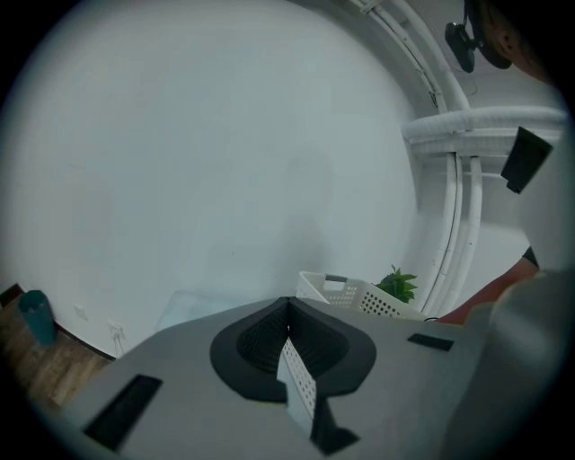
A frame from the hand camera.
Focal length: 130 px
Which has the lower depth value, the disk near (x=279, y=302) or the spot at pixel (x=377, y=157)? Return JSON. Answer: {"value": null}
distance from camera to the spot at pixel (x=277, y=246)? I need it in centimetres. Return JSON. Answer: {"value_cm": 50.2}
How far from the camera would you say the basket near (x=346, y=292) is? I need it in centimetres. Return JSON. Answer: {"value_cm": 38.0}
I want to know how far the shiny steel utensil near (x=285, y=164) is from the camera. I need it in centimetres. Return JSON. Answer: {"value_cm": null}
